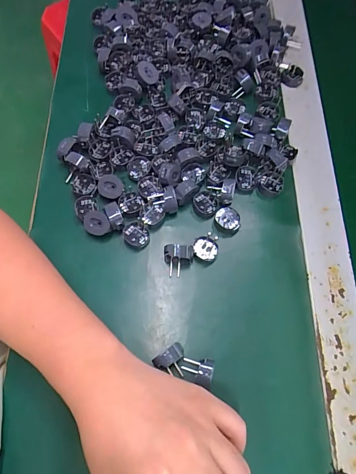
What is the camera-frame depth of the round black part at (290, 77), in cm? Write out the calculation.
Opposite edges: (292, 64), (292, 88)
True size parallel to the image plane ≈ 3.0 cm
Apparent size = 88 − 64 = 24 px
Focal length ≈ 340 px
Depth = focal length × true size / apparent size = 340 × 3.0 / 24 = 42.5 cm
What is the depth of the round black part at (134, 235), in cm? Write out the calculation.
Opposite edges: (136, 220), (137, 250)
True size parallel to the image plane ≈ 3.2 cm
Apparent size = √((137 − 136)² + (250 − 220)²) = 30 px
Depth = focal length × true size / apparent size = 340 × 3.2 / 30 = 36.3 cm
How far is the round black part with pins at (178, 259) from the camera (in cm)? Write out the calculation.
Opposite edges: (178, 244), (178, 277)
True size parallel to the image plane ≈ 3.4 cm
Apparent size = 277 − 244 = 33 px
Depth = focal length × true size / apparent size = 340 × 3.4 / 33 = 35.0 cm
